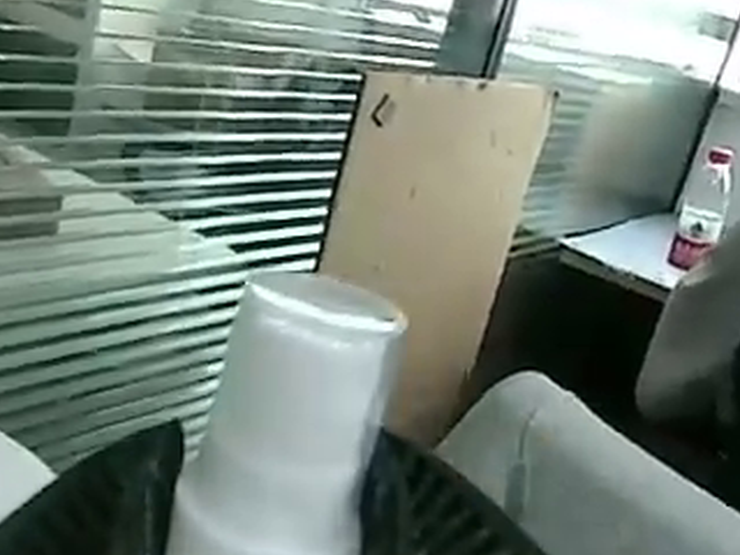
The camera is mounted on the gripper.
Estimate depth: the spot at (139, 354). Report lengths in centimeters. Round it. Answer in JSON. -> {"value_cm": 99}
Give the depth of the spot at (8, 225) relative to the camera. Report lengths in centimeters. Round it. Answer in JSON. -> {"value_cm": 82}
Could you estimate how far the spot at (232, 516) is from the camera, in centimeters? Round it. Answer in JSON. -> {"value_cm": 13}
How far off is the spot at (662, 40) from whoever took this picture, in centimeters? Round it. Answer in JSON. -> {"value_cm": 175}
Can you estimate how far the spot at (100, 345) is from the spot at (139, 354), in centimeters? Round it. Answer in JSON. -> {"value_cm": 5}
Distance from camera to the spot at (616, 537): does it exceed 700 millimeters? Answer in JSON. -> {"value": false}
